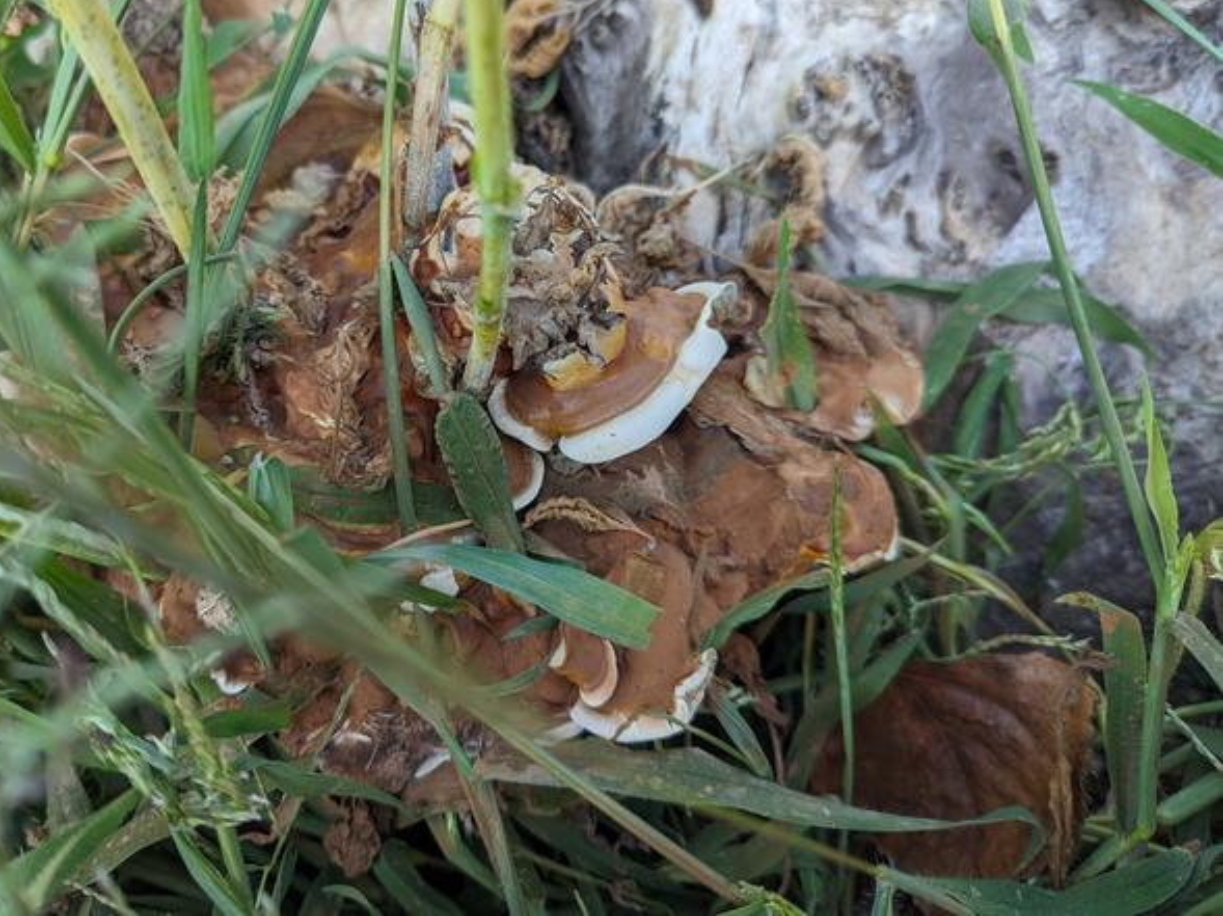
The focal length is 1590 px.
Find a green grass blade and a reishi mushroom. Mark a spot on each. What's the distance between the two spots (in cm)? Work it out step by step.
Green grass blade: at (727, 790), depth: about 36.9 cm
Reishi mushroom: at (617, 381), depth: about 37.9 cm
Difference across the image: about 9.8 cm
Depth difference = 37.9 - 36.9 = 1.0 cm
Distance = sqrt(difference across the image^2 + depth difference^2) = sqrt(9.8^2 + 1.0^2) = 9.9 cm
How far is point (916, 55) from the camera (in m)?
0.452
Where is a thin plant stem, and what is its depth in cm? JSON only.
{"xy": [387, 281], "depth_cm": 36.2}
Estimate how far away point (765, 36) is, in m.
0.468
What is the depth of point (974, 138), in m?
0.456
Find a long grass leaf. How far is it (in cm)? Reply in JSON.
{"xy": [545, 588], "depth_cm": 34.2}
